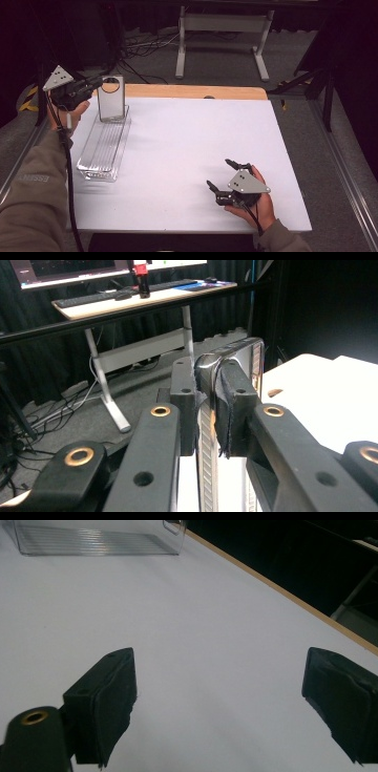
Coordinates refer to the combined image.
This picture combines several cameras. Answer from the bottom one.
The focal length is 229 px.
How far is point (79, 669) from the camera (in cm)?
18.0
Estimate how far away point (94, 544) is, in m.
0.35
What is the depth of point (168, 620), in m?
0.27
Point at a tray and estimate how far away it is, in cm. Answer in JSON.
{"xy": [97, 537], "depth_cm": 37.4}
